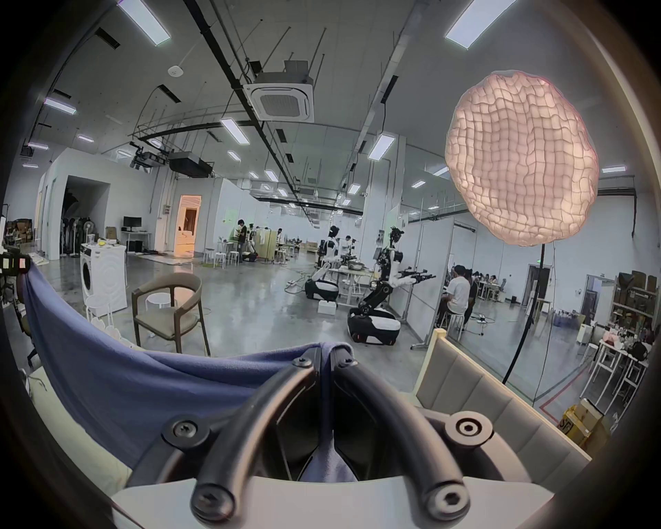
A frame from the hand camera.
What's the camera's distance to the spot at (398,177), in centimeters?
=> Roughly 549.9 centimeters.
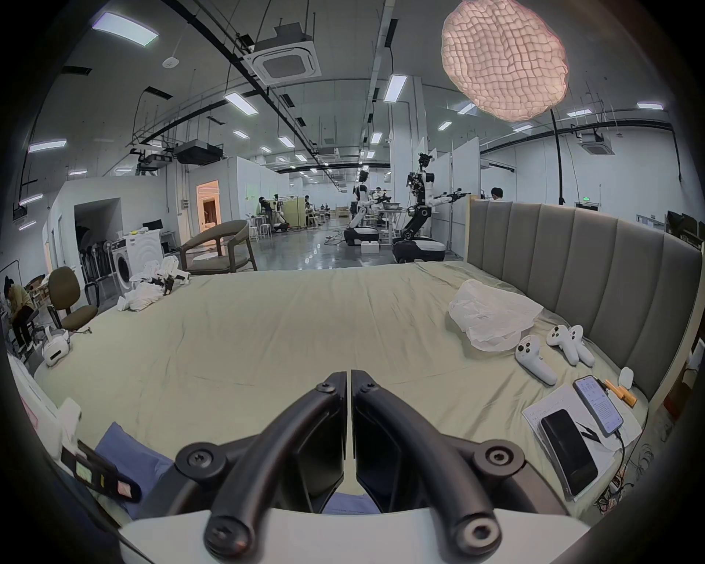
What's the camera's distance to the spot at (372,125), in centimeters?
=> Roughly 569.3 centimeters.
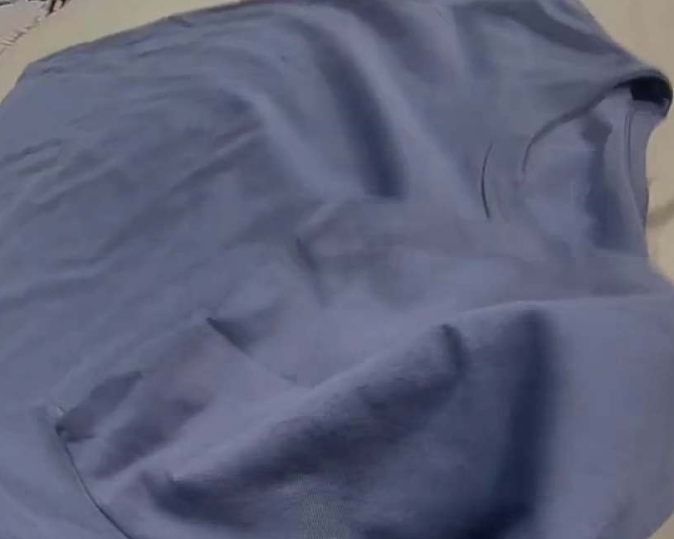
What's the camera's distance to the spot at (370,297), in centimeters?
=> Roughly 18.1 centimeters.
